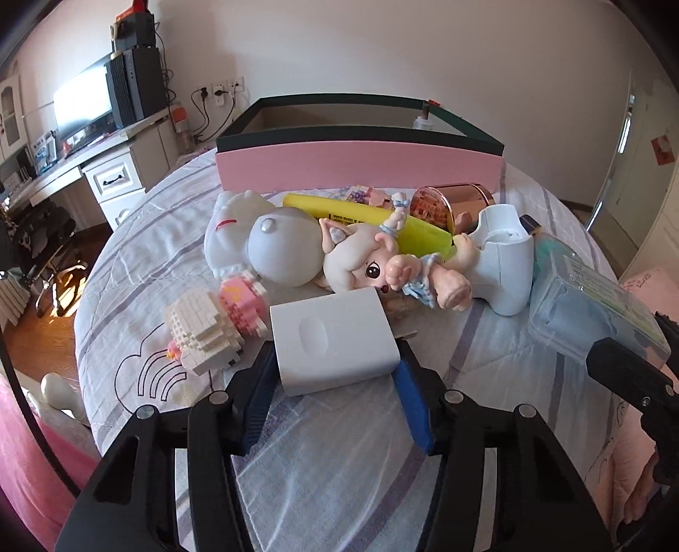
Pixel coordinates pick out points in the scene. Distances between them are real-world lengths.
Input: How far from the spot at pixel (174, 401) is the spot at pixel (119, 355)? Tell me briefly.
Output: Roughly 54 mm.
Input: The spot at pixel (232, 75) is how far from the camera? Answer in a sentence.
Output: The spot at pixel (232, 75) sits about 952 mm away.
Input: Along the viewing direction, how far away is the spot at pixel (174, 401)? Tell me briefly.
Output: 98 mm.
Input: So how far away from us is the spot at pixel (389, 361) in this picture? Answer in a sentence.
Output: It's 100 mm away.
